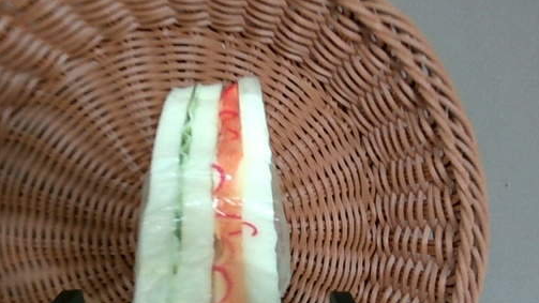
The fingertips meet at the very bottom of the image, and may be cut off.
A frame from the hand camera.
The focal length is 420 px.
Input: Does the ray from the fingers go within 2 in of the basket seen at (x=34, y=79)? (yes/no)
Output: no
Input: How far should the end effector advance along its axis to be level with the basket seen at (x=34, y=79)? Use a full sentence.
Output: The approach depth from the fingertips to the basket seen at (x=34, y=79) is about 6.5 cm.
